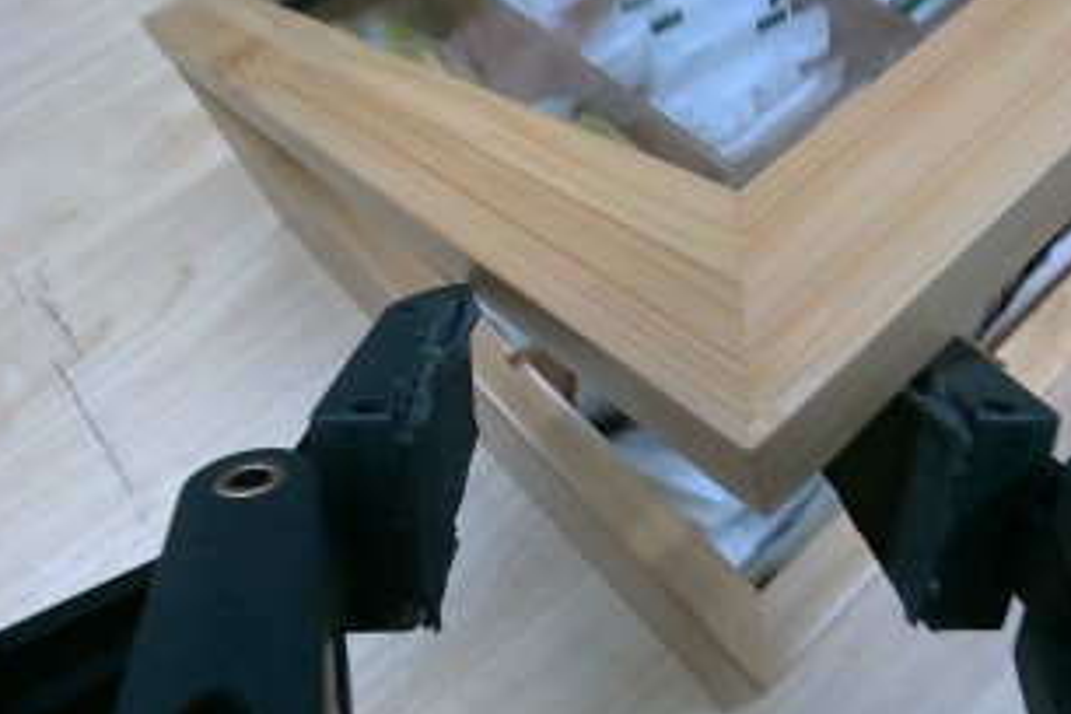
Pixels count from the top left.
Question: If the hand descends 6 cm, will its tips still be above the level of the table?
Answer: Yes

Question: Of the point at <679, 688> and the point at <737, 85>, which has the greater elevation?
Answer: The point at <737, 85>

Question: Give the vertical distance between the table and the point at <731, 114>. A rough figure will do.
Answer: 6 cm

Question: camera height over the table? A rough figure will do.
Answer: 21 cm

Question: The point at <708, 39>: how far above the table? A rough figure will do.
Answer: 7 cm

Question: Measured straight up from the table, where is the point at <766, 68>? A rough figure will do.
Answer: 7 cm

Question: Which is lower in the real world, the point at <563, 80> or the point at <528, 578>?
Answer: The point at <528, 578>

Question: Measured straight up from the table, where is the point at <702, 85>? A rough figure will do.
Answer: 7 cm

